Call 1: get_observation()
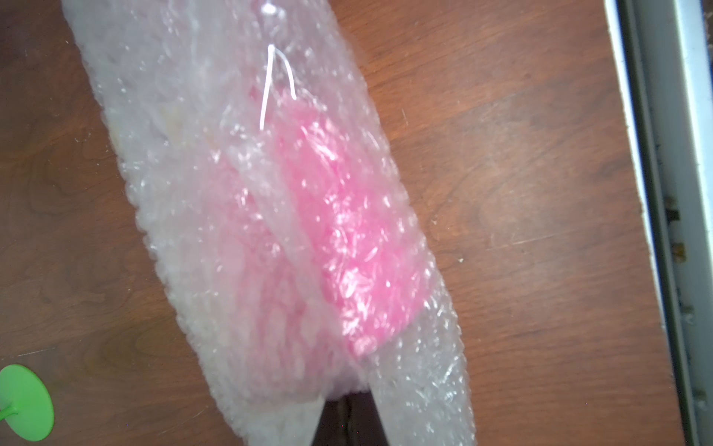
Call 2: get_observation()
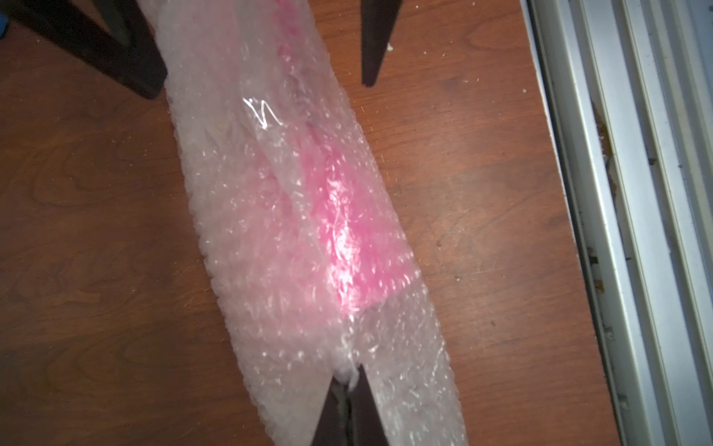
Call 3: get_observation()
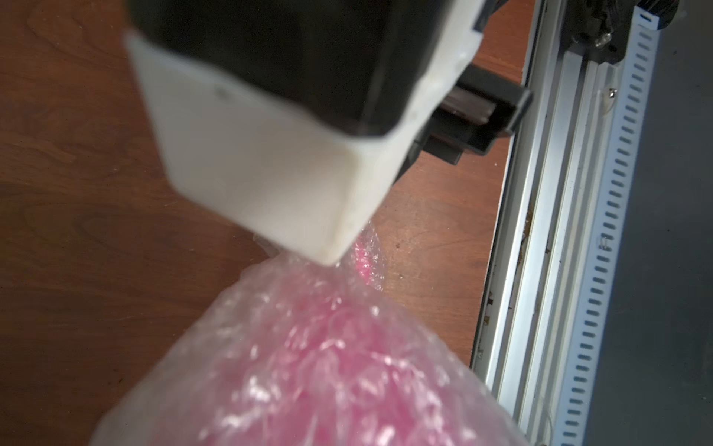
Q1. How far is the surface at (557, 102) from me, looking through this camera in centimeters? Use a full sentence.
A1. The surface at (557, 102) sits 25.6 cm from the camera.

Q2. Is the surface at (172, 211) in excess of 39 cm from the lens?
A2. No.

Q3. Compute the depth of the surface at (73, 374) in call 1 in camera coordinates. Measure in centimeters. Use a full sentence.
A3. The range from the camera to the surface at (73, 374) in call 1 is 22.3 cm.

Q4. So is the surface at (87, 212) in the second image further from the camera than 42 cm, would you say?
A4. No.

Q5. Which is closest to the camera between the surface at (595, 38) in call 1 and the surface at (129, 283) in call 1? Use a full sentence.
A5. From the camera's viewpoint, the closer of the surface at (595, 38) in call 1 and the surface at (129, 283) in call 1 is the surface at (595, 38) in call 1.

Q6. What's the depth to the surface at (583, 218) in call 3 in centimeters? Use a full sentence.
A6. The depth of the surface at (583, 218) in call 3 is 26.1 cm.

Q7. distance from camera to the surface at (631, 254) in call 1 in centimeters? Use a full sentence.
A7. The surface at (631, 254) in call 1 has a depth from the camera of 12.5 cm.

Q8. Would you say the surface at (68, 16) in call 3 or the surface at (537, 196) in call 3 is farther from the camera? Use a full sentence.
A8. Of the surface at (68, 16) in call 3 and the surface at (537, 196) in call 3, the one farther from the camera is the surface at (537, 196) in call 3.

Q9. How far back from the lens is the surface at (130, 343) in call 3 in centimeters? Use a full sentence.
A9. The range from the camera to the surface at (130, 343) in call 3 is 19.1 cm.

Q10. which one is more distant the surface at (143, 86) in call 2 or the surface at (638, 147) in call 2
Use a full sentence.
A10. Measured from the camera, the farther of the surface at (143, 86) in call 2 and the surface at (638, 147) in call 2 is the surface at (638, 147) in call 2.

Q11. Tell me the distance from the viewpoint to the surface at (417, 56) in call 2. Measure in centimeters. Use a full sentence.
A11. In camera coordinates, the surface at (417, 56) in call 2 has a depth of 19.2 cm.

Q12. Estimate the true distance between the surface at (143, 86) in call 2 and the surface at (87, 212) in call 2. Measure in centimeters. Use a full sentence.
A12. A string stretched from the surface at (143, 86) in call 2 to the surface at (87, 212) in call 2 would measure 17.7 cm.

